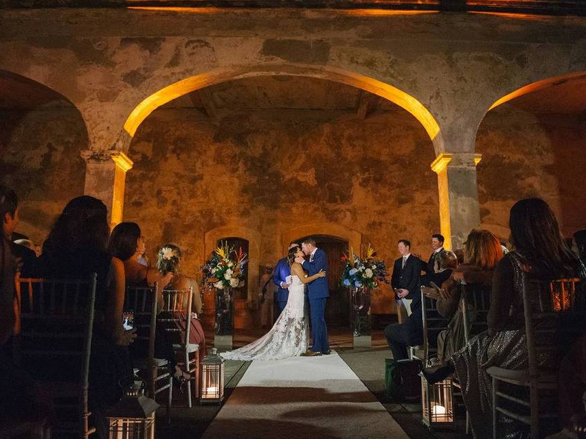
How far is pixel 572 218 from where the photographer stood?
1008 cm

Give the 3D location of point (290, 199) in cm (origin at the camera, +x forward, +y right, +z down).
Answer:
(1042, -5, -45)

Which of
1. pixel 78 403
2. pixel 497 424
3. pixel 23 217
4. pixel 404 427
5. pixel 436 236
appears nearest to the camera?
pixel 78 403

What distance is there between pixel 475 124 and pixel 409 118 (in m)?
4.38

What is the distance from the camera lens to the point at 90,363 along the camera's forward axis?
2162mm

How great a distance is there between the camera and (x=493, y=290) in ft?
7.61

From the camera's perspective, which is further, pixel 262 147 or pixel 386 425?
pixel 262 147

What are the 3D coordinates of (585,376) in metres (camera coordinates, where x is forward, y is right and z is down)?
(1.80, 1.16, 0.62)

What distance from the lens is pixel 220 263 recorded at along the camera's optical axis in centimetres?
702

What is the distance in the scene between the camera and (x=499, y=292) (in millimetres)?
2286

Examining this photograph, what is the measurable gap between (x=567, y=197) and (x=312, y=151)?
583 centimetres

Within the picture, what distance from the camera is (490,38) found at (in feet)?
21.0

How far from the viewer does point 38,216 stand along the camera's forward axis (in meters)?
9.85

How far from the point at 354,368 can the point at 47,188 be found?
26.5 feet

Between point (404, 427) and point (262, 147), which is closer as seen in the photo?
point (404, 427)

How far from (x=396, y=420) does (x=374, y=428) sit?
253 mm

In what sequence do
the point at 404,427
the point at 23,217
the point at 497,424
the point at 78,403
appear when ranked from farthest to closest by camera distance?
the point at 23,217 → the point at 404,427 → the point at 497,424 → the point at 78,403

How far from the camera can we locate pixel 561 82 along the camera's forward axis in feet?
21.6

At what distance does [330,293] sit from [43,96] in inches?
320

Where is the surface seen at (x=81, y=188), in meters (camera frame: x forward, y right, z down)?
(9.94, -4.69, -0.69)

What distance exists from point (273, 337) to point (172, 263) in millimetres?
2928

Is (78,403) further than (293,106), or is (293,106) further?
(293,106)

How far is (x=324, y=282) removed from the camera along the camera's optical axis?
6802 millimetres
